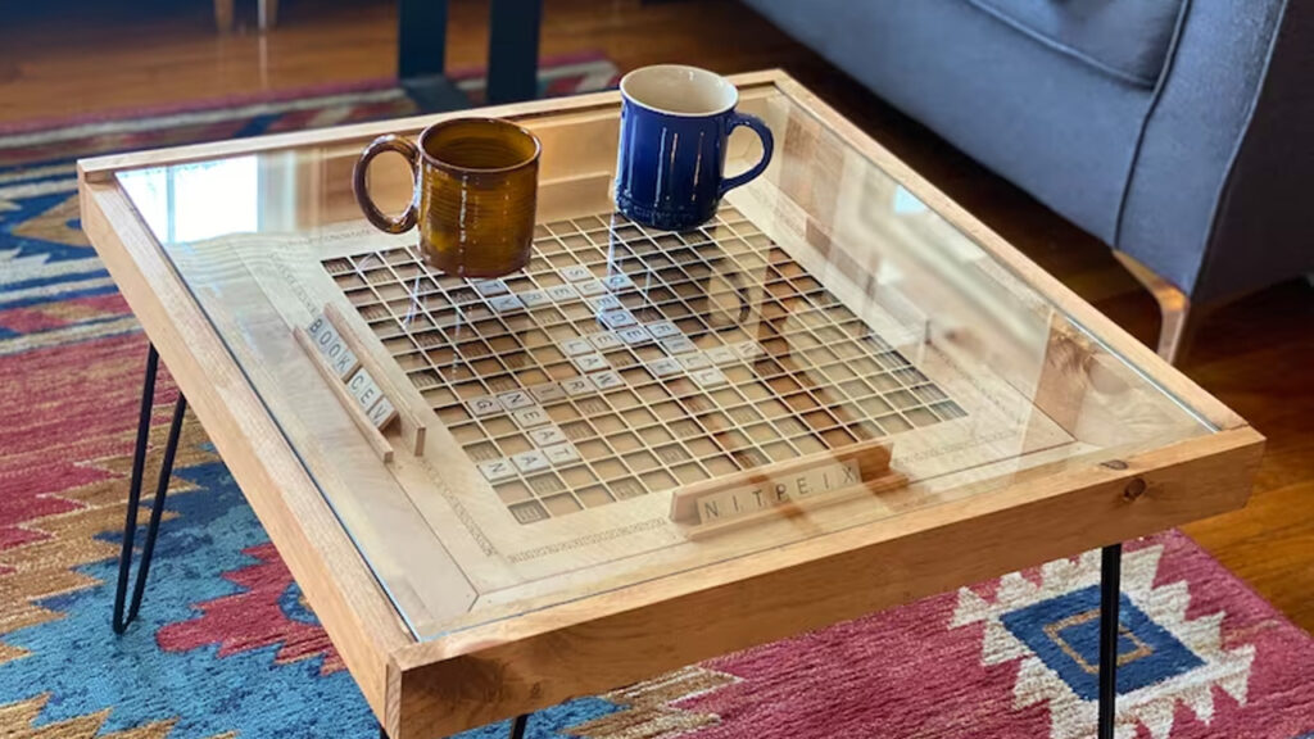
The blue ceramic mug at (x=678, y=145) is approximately 10 centimetres in width.
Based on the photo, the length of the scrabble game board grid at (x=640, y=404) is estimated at 37 centimetres.
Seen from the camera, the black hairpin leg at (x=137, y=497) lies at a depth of 180 centimetres.
